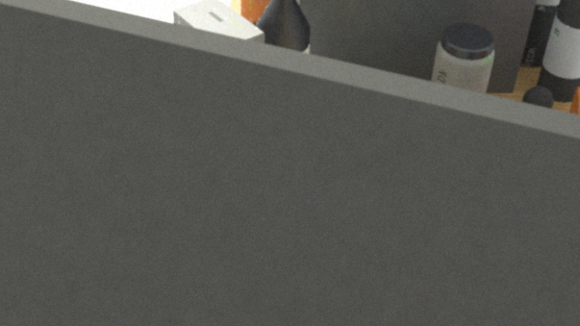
I need the actual distance from the point at <487, 80> to the bottle at <578, 21>, not the on-screen one. I need it in centimetres. Leave out the unit.
Answer:
14.6
Say the depth of the bottle at <578, 21>. I need it in centimetres. Leave out the unit.
Answer:
107.3
Could you estimate how far the ball at <539, 97> is from the camera in centimetres? Leave out the unit.
Answer:
110.1
